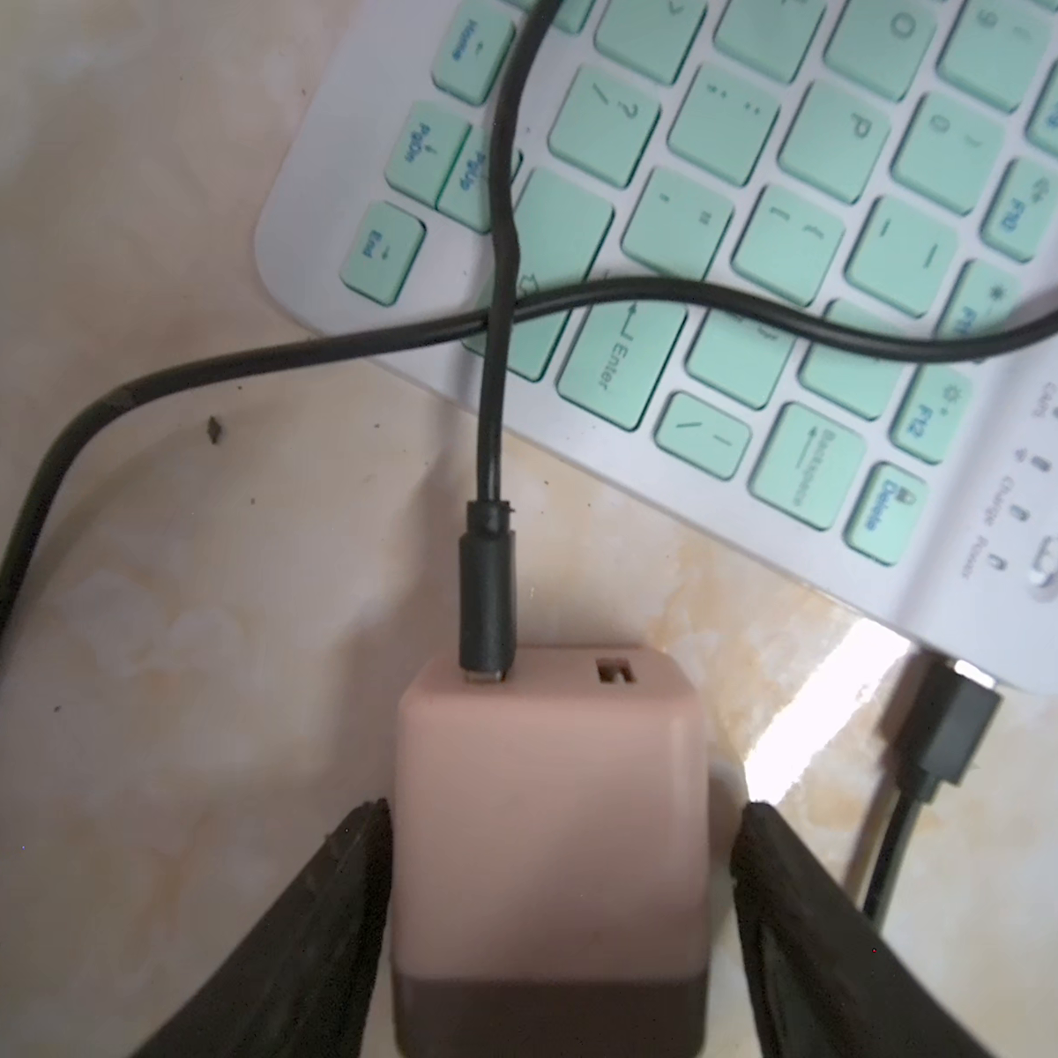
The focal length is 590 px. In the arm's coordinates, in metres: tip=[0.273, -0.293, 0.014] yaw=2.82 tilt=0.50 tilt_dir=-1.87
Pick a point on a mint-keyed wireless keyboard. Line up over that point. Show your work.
Mint-keyed wireless keyboard: at (890, 163)
Spot straight below the gripper: (554, 843)
Gap right in the image ≈ 0.054 m
Gap up in the image ≈ 0.102 m
Image right, in the arm's axes = (cos(yaw), sin(yaw)) = (cos(2.82), sin(2.82)) = (-0.949, 0.316)
Image up, in the arm's axes = (-sin(yaw), cos(yaw)) = (-0.316, -0.949)
Move = gap right × image right + gap up × image up = 0.054 × (-0.949, 0.316) + 0.102 × (-0.316, -0.949) = (-0.083, -0.080) m
Goal = tip + move = (0.273, -0.293) + (-0.083, -0.080) = (0.190, -0.373) m
Distance to move = √((-0.083)² + (-0.080)²) = 0.115 m
Lined up before moving (within 0.02 m)? 0.115 ≥ 0.02, so no
